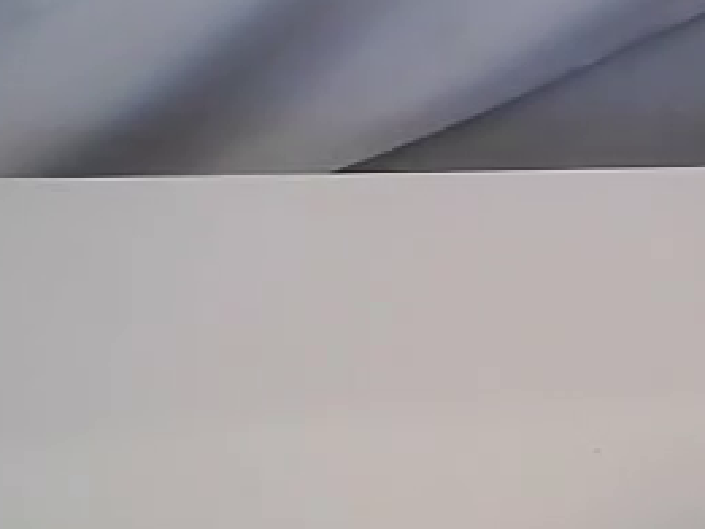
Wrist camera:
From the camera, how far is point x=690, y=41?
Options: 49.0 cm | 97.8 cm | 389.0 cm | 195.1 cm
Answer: 97.8 cm
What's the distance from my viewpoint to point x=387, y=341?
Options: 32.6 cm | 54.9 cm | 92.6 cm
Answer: 54.9 cm
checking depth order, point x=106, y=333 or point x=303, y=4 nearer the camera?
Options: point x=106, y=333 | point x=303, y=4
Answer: point x=106, y=333
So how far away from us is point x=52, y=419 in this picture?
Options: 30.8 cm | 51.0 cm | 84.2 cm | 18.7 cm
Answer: 51.0 cm
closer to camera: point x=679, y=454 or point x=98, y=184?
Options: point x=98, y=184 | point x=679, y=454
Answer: point x=679, y=454
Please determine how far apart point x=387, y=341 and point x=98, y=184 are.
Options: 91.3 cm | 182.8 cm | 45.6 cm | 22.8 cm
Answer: 22.8 cm
